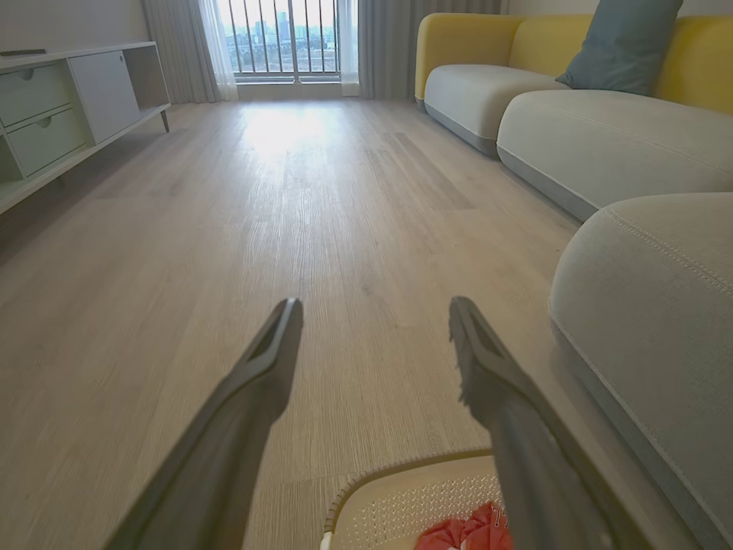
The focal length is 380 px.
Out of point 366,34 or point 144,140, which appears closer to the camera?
point 144,140

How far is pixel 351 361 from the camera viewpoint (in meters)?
0.763

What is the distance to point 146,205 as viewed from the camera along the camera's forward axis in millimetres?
1445

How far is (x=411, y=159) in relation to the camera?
1.874m

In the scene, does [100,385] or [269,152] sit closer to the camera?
[100,385]

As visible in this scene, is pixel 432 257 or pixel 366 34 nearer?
pixel 432 257

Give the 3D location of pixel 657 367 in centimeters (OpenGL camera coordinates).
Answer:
(37.7, -12.0, -46.2)

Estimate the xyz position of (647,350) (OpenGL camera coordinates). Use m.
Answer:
(0.375, -0.101, -0.477)

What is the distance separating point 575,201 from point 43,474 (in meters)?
1.468

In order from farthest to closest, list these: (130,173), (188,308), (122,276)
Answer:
(130,173)
(122,276)
(188,308)

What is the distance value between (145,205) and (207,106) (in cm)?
205.0

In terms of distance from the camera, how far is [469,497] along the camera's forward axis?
47.0 cm

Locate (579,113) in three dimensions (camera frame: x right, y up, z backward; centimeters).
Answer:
(71.8, 54.7, -120.4)

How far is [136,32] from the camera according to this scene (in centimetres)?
265.9

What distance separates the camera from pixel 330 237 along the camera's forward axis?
1.196 m

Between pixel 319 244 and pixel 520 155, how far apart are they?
955 millimetres

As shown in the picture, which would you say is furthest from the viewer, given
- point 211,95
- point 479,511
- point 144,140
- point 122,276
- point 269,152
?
point 211,95

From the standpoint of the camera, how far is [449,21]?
248.6cm

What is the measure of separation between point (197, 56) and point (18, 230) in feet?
7.789

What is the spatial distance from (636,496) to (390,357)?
45.4 centimetres

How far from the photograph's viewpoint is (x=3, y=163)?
1.083 metres

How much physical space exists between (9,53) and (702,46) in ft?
8.107

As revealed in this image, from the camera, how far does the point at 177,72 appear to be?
9.972 feet
